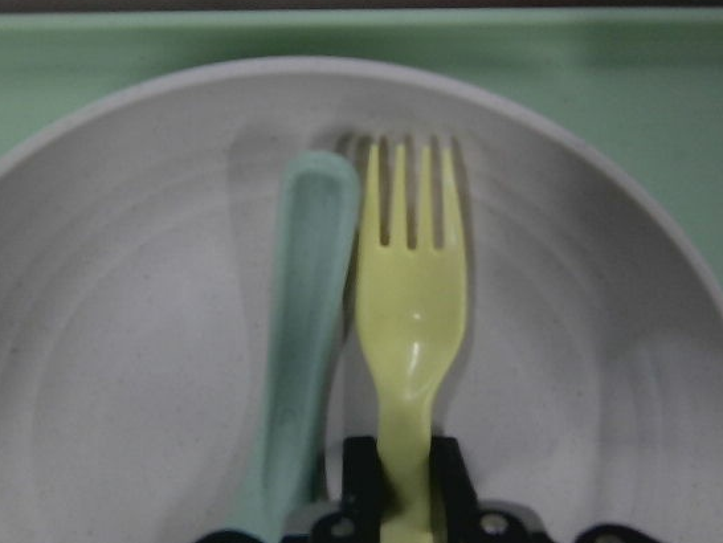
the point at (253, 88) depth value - 12.5 cm.
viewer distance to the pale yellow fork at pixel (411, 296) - 14.7 cm.
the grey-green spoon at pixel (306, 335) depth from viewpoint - 15.0 cm.
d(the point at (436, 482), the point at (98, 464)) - 8.8 cm.
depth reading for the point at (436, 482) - 14.9 cm.
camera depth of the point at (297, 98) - 13.0 cm.
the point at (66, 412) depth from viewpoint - 15.8 cm.
